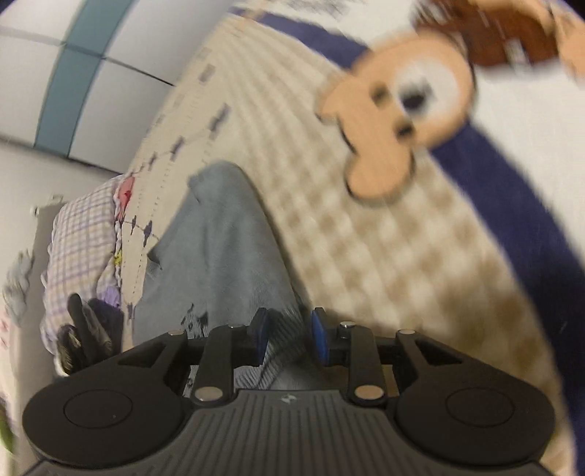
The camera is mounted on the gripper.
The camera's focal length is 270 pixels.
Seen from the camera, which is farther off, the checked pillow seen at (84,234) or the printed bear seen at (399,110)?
Of the checked pillow seen at (84,234) and the printed bear seen at (399,110), the camera is farther from the checked pillow.
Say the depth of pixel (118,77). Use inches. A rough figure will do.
The distance from the camera to pixel (118,77) is 43 in.
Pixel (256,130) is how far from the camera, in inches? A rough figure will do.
Pixel (256,130) is at a depth of 11 in.
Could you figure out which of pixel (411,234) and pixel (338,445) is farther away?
Comparing pixel (338,445) and pixel (411,234), the more distant object is pixel (411,234).
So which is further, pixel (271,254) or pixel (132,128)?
Between pixel (271,254) and pixel (132,128), the greater distance from the camera belongs to pixel (132,128).
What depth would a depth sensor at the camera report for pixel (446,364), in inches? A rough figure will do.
Seen from the camera, pixel (446,364) lies at a depth of 3 in.
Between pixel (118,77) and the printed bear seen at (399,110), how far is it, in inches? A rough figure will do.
The segment joining the printed bear seen at (399,110) and pixel (118,77) has a length of 65 in.
